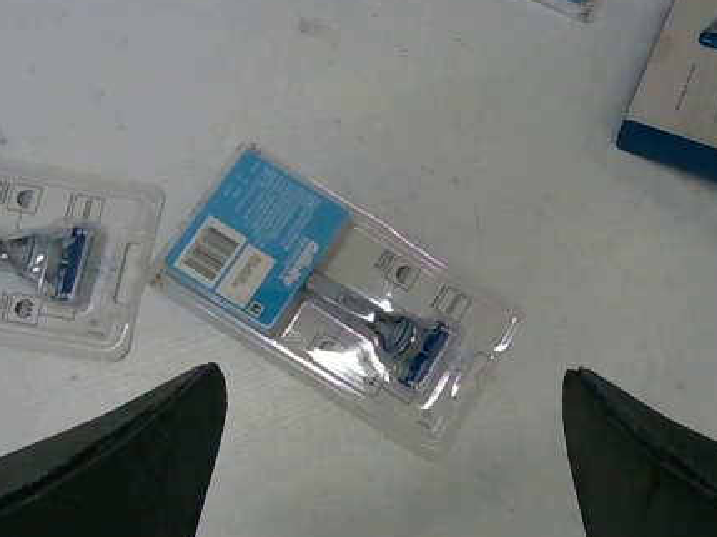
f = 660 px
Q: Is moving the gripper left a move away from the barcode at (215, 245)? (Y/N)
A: N
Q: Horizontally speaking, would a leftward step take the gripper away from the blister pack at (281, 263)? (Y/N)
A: N
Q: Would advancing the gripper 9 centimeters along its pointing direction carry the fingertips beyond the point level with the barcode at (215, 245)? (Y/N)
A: N
